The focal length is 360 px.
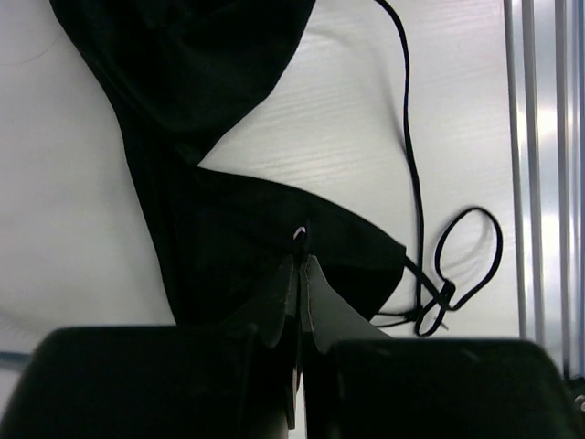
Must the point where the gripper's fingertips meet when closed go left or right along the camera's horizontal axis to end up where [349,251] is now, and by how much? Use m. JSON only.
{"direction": "right", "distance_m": 0.029}

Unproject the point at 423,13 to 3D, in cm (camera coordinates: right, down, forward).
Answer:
(8.5, -13.9, 23.7)

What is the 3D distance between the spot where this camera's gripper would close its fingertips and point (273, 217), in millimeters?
60

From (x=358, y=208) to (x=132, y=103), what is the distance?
152mm

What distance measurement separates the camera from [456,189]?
0.269 meters

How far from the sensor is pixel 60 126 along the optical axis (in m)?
0.190

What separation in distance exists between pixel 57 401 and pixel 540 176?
34.3 cm

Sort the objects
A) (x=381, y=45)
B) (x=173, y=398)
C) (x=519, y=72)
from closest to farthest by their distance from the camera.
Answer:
1. (x=173, y=398)
2. (x=381, y=45)
3. (x=519, y=72)

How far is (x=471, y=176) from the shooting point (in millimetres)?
270

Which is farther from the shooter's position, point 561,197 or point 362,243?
point 561,197

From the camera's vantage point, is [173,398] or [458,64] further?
[458,64]

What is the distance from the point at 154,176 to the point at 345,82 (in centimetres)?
13.1

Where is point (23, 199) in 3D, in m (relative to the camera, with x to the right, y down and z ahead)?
(-0.148, -0.011, 0.191)

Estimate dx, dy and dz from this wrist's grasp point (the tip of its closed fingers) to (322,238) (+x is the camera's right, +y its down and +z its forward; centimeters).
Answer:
(1.3, -0.9, 5.5)

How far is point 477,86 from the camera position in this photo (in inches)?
10.18

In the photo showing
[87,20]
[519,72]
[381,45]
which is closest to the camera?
[87,20]

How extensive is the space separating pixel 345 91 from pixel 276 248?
111mm

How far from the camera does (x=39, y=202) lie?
0.194 metres

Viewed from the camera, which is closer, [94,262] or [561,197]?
[94,262]

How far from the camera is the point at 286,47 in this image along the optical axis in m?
0.192

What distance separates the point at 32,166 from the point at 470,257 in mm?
301

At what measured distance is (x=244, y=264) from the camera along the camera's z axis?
211 millimetres

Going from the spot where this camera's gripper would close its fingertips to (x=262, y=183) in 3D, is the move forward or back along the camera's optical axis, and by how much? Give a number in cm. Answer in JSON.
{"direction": "forward", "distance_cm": 5.2}

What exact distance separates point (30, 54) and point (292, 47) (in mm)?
135

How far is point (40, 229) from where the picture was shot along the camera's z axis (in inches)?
7.71

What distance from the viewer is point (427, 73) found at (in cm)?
24.6

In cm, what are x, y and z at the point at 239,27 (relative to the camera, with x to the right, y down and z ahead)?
(-3.0, -10.0, 18.5)
